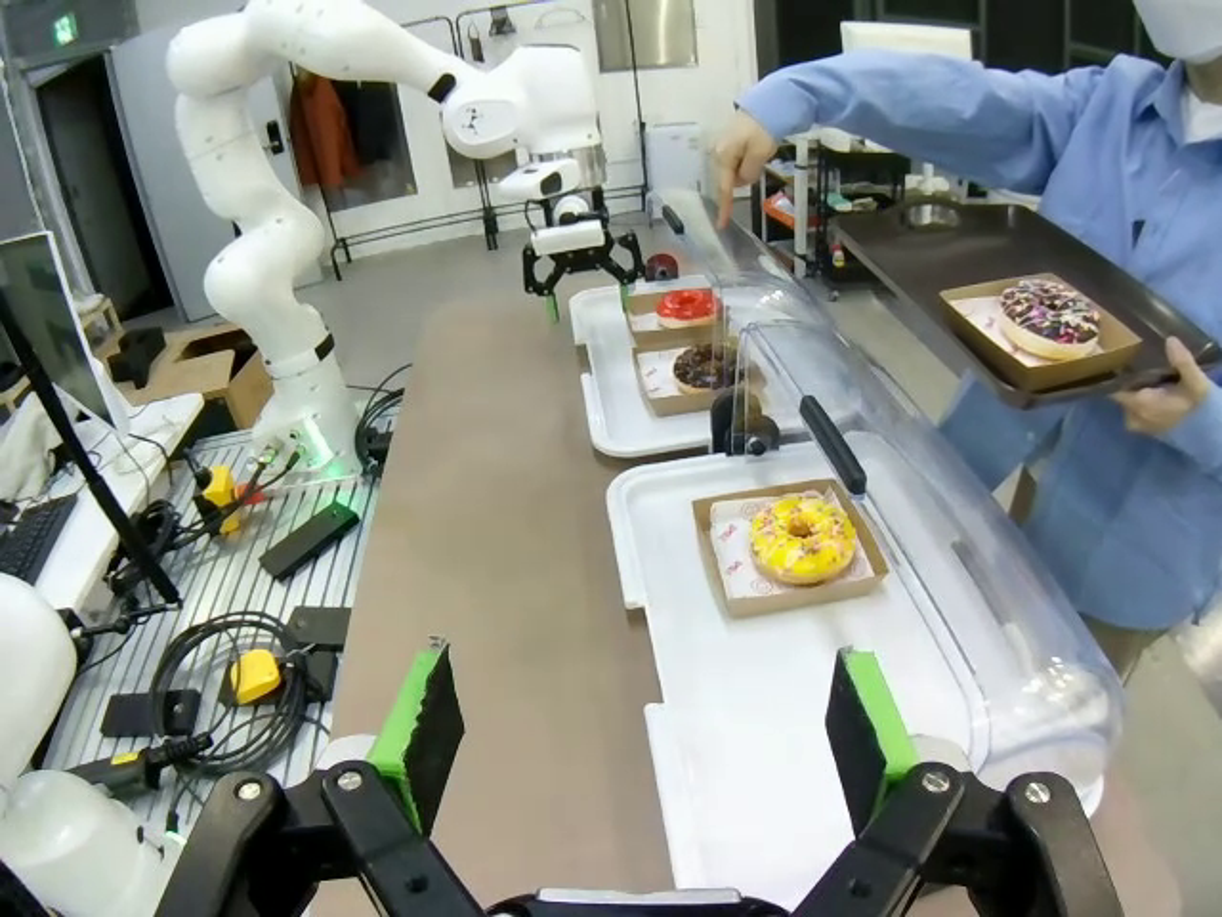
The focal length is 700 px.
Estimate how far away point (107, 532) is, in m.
0.907
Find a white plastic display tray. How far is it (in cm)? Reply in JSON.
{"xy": [745, 768], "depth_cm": 44.8}
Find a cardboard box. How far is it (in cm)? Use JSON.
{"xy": [778, 597], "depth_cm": 54.9}
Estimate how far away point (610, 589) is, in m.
0.611
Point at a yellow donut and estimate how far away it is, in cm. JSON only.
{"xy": [804, 539], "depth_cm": 57.7}
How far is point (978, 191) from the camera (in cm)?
297.7
